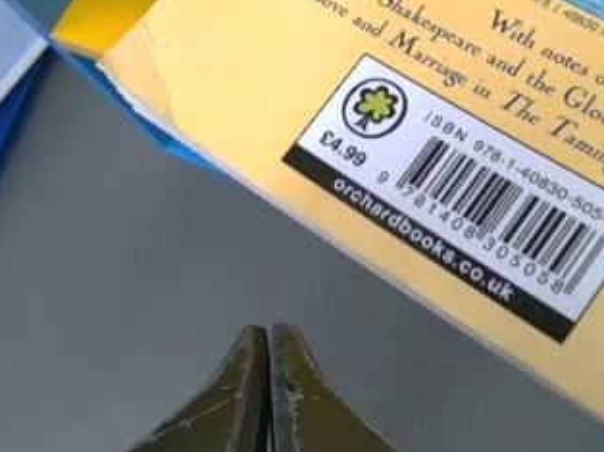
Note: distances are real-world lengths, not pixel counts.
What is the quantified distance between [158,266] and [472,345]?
203 mm

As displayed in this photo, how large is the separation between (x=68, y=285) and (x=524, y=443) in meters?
0.30

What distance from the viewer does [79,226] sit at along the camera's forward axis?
20.27 inches

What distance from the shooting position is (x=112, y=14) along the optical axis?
38.4 centimetres

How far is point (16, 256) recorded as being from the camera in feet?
1.72

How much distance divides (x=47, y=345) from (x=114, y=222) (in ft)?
0.30

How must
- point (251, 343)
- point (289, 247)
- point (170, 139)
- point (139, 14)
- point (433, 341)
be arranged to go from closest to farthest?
point (251, 343), point (139, 14), point (433, 341), point (289, 247), point (170, 139)

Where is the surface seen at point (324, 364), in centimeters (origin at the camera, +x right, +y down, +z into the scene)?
(1.2, 7.9, 42.8)

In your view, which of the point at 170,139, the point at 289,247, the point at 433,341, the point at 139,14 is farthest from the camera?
the point at 170,139

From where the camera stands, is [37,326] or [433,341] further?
[37,326]

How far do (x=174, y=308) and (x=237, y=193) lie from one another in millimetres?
84

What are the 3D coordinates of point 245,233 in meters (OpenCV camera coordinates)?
(-0.036, 0.005, 0.474)

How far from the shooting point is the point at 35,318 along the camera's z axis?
1.637 ft

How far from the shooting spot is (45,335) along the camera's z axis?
1.614 ft

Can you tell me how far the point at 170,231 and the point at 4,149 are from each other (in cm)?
16.6

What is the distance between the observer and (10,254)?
52.5 cm

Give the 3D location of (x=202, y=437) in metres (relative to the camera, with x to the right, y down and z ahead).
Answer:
(-0.012, 0.025, 0.089)

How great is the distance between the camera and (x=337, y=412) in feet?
0.32

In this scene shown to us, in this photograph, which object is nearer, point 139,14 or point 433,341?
point 139,14

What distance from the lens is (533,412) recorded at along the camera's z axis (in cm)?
38.5

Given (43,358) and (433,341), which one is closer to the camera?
(433,341)

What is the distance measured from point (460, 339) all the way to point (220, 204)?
0.18 metres

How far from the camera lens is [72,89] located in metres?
0.56
